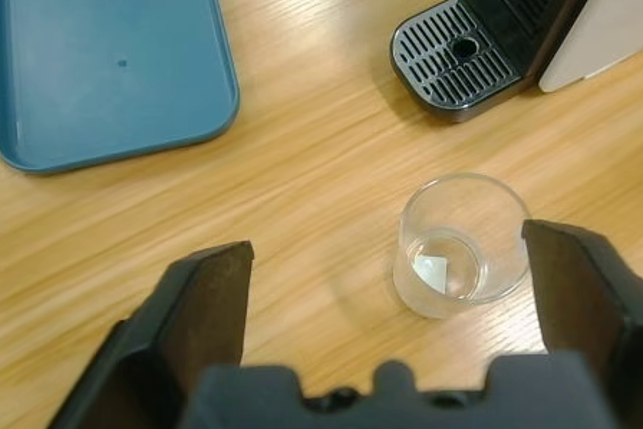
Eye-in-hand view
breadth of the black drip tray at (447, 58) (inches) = 2.8
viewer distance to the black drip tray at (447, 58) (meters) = 0.311
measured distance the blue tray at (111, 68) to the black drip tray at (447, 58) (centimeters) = 25.0
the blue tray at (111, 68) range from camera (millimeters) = 316
